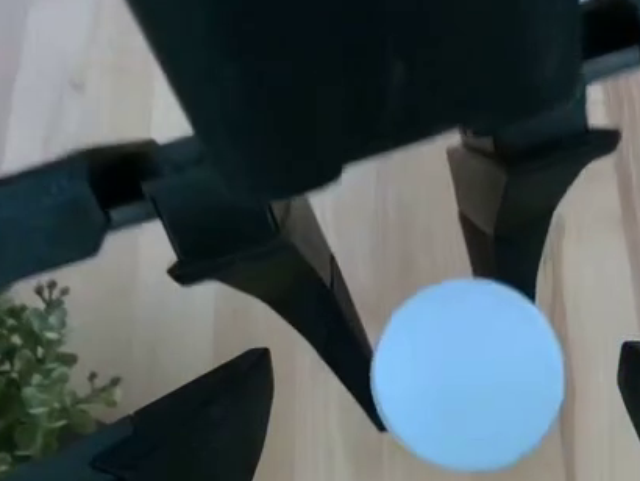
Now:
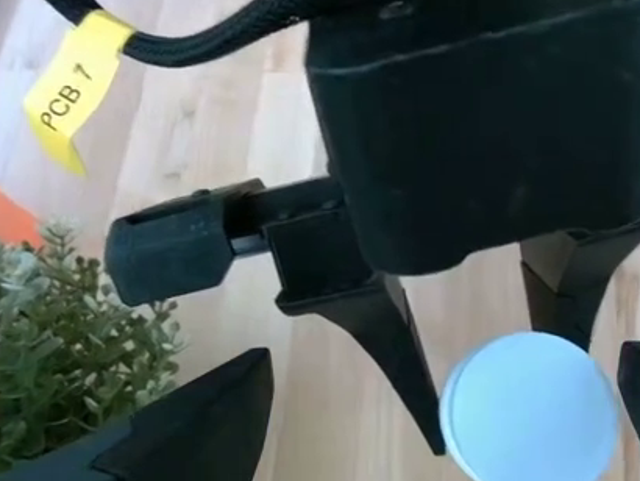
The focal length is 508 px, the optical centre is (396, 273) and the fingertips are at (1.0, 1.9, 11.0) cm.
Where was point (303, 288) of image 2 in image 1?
[198, 253]
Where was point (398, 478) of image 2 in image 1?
[339, 462]
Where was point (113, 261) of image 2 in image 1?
out of view
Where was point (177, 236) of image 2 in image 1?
[34, 201]
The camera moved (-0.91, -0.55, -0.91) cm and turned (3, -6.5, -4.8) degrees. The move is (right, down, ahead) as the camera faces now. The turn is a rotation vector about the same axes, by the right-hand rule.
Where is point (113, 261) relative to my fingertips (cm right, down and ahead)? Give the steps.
Match in image 1: out of view, so can't triangulate
Estimated depth ≈ 12.1 cm
Right of the camera = (x − centre x) × depth ÷ focal length = (113 − 396) × 12.1 ÷ 508 = -6.7 cm
Down from the camera = (y − centre y) × depth ÷ focal length = (261 − 273) × 12.1 ÷ 508 = -0.3 cm
Offset = (right, down, depth) − fingertips = (-6.7, -0.3, 12.1) − (1.0, 1.9, 11.0) = (-7.7, -2.2, 1.1) cm
Would the fingertips close on that exact spot? no
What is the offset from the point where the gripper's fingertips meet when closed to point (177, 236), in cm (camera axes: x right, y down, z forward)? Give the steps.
Match in image 1: (34, 201)
Lens distortion: small
Corrected for the turn = (34, 201) rotated by (-3, 6.5, 4.8) degrees = (122, 207)
Shift in x = 122 − 177 = -55 px
Pixels from centre = 122 − 396 = -274 px
Depth = (focal length × move right − pixels from centre × move ahead) ÷ shift = (508 × (-0.91) − (-274) × (-0.91)) ÷ (-55) = (-462.28 − 249.34) ÷ (-55) = -711.62 ÷ (-55) = 12.9 cm
Right of the camera = (x − centre x) × depth ÷ focal length = (177 − 396) × 12.9 ÷ 508 = -5.6 cm
Down from the camera = (y − centre y) × depth ÷ focal length = (236 − 273) × 12.9 ÷ 508 = -0.9 cm
Offset = (right, down, depth) − fingertips = (-5.6, -0.9, 12.9) − (1.0, 1.9, 11.0) = (-6.6, -2.8, 1.9) cm
Would the fingertips close on that exact spot? no
